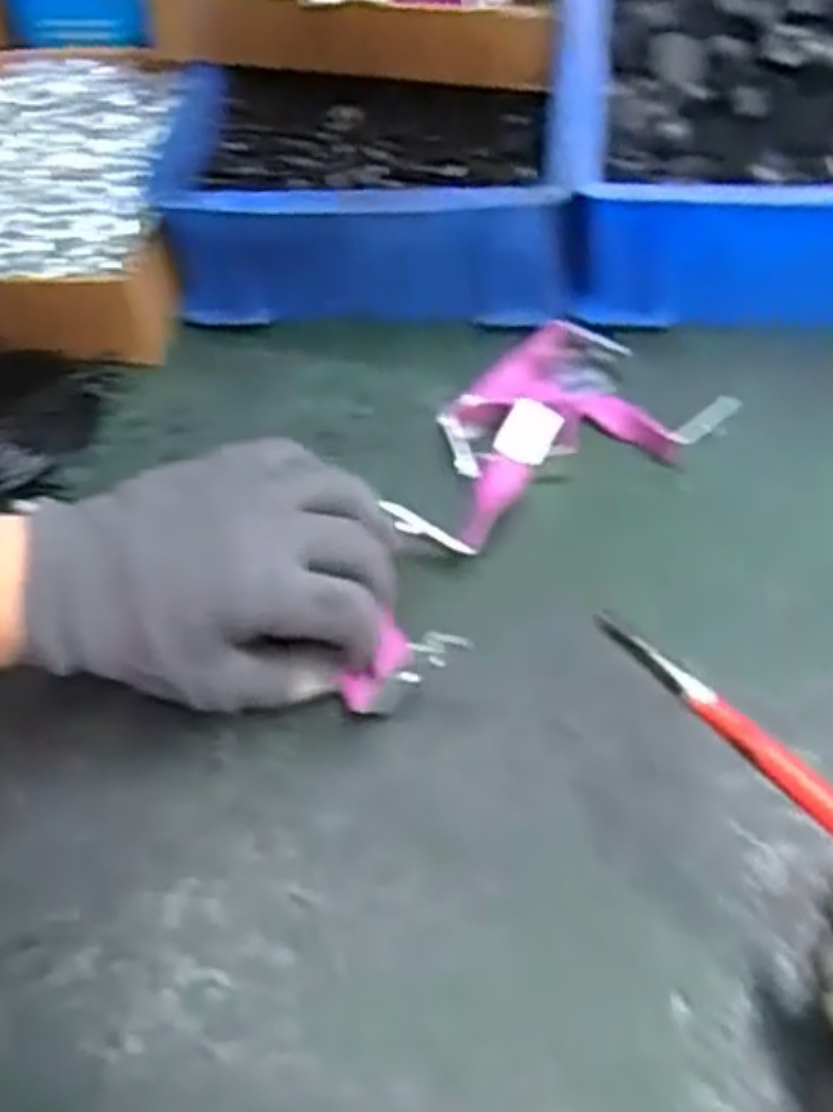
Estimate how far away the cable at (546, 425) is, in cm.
54.0
